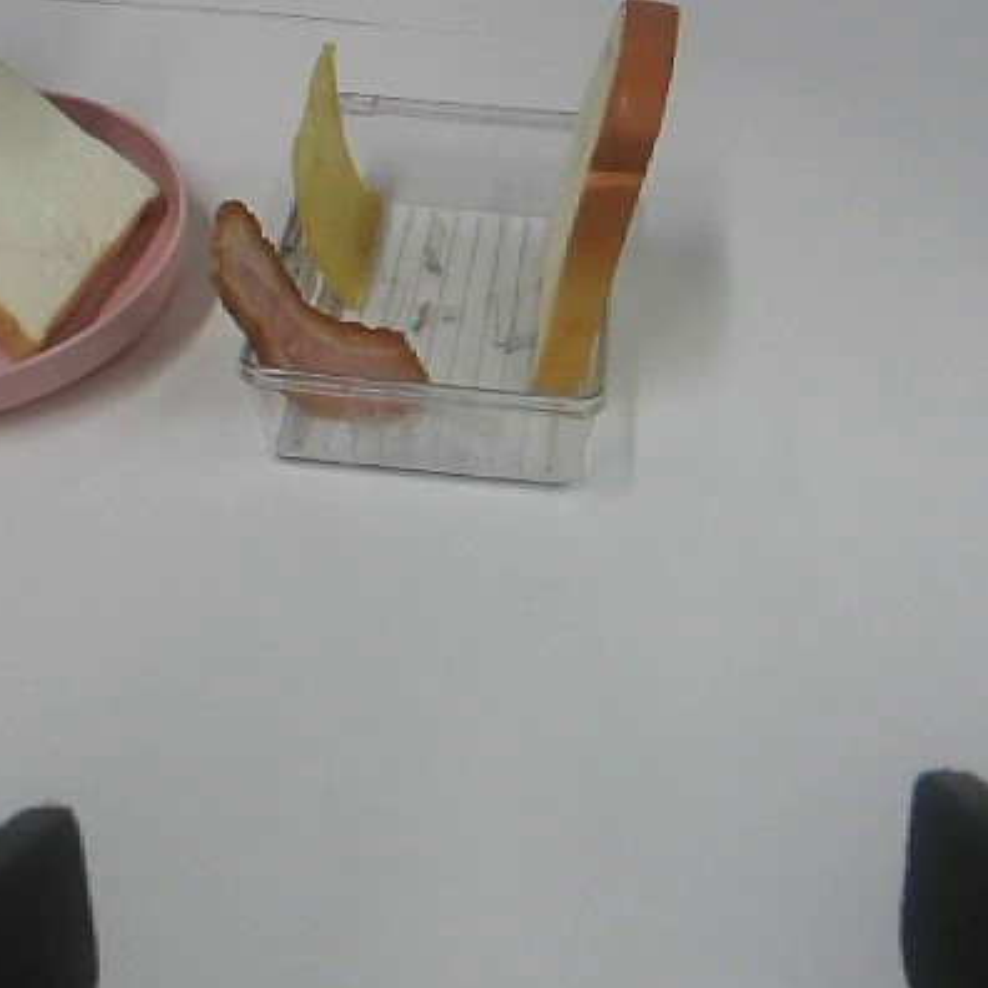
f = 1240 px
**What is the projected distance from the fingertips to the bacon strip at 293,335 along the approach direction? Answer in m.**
0.366

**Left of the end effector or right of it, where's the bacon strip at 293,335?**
left

